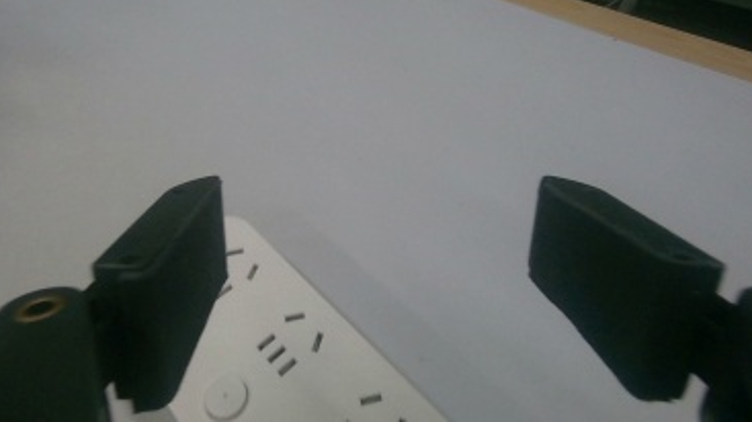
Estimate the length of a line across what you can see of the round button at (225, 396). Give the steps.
Physical size ~ 1.5 cm
Endpoints: (205, 396), (246, 396)
Size in the image = 246 - 205 = 41 px
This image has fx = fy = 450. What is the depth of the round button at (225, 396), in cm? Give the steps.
Depth = focal length * physical size / size in the image = 450 * 1.5 / 41 = 16.5 cm
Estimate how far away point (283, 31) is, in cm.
38.5
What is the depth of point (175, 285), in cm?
7.3
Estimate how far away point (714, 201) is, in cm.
25.3
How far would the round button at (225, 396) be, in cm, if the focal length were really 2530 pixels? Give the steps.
Depth = focal length * physical size / size in the image = 2530 * 1.5 / 41 = 92.6 cm
